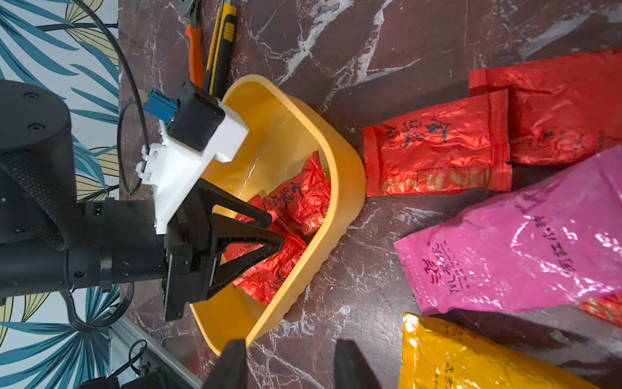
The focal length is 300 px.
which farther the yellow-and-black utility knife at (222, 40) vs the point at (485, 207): yellow-and-black utility knife at (222, 40)
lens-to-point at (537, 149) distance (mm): 181
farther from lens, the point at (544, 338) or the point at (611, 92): point at (544, 338)
